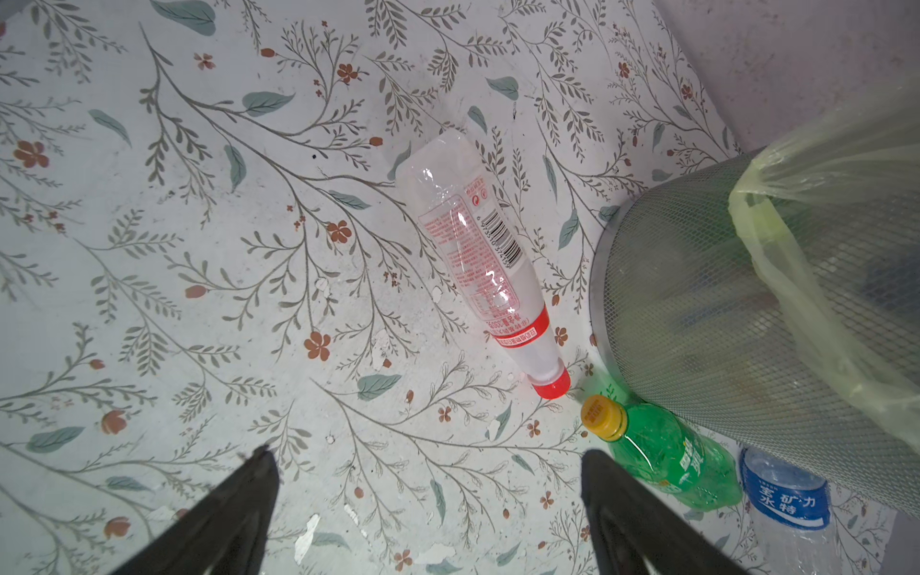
Would a left-to-right scan of this photo reach the yellow cap at (602, 412) before the white bottle at (445, 182)?
no
If a cloth were dragged sideways across the view toward the right, which would be the final one it met, the white bottle at (445, 182) or the yellow cap at (602, 412)?
the yellow cap
